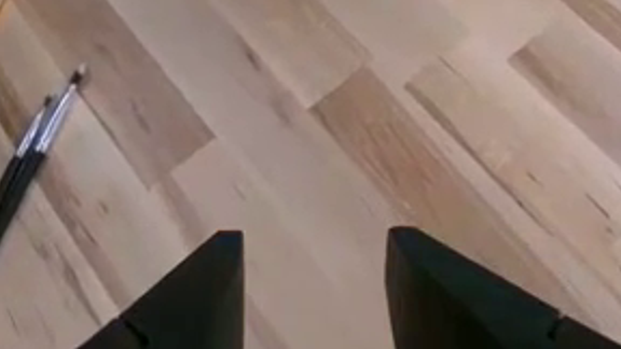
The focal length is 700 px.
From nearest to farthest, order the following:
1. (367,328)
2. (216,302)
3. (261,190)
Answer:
(216,302)
(367,328)
(261,190)

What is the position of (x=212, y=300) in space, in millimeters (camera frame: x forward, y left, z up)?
(78, 11, -14)

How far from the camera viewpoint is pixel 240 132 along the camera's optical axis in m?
0.353

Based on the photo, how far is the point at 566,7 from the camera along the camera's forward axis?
1.168 feet

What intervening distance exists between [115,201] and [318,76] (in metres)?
0.121

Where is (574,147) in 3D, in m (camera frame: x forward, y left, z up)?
(0.334, -0.122, 0.013)

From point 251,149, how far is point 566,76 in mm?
157

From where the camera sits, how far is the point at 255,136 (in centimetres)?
35.1

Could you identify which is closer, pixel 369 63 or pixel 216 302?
pixel 216 302

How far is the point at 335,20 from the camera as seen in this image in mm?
367

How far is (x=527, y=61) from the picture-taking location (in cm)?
34.9

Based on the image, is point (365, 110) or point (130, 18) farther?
point (130, 18)

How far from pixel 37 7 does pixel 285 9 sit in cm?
14.7

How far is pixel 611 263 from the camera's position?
316mm

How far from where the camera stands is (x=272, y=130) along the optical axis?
13.84 inches

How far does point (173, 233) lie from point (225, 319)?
26.6 cm

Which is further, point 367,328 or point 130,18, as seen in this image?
point 130,18

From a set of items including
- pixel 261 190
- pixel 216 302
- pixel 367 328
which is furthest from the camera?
pixel 261 190

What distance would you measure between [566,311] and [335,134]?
0.426 feet

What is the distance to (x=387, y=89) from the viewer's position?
1.156 ft

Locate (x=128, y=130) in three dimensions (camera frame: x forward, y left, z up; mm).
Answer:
(359, 96, 23)

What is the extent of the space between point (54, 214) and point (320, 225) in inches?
5.33

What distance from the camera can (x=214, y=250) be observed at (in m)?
0.094
